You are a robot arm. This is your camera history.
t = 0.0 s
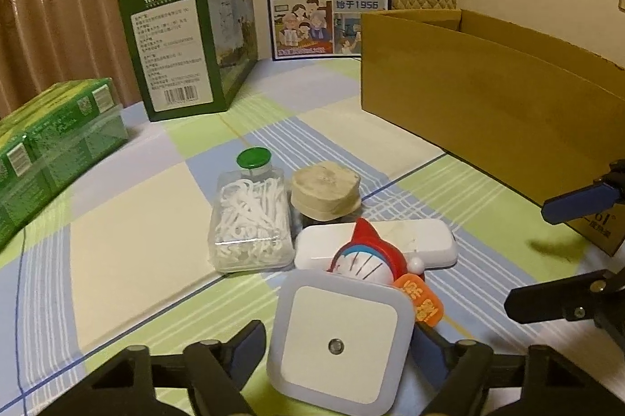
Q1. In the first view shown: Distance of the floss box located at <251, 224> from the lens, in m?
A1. 0.224 meters

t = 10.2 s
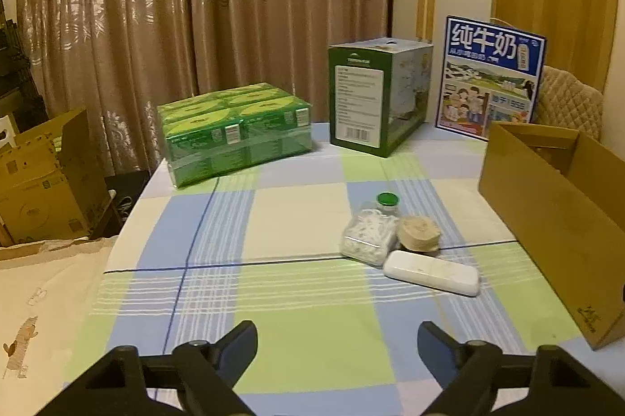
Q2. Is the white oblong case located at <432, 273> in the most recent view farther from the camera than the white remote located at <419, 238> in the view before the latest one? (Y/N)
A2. Y

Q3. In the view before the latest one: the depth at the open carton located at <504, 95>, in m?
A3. 0.243 meters

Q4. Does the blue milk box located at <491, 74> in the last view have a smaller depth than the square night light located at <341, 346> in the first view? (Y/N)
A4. N

